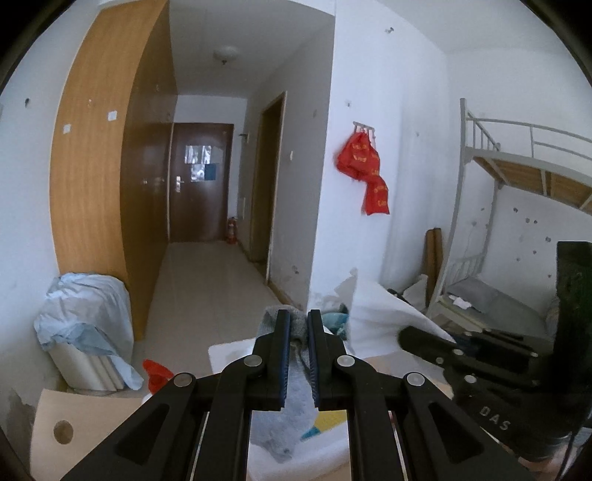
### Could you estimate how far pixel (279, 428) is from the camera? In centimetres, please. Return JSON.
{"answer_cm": 12.7}

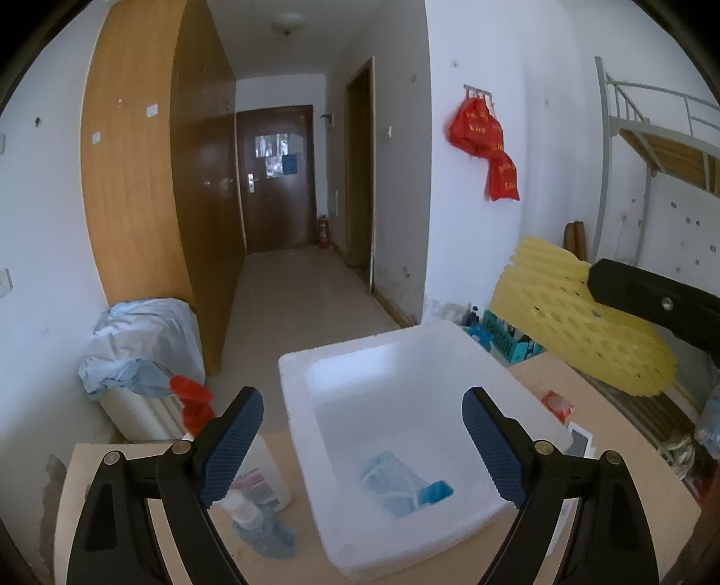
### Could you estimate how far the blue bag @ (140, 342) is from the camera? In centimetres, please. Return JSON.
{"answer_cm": 89.0}

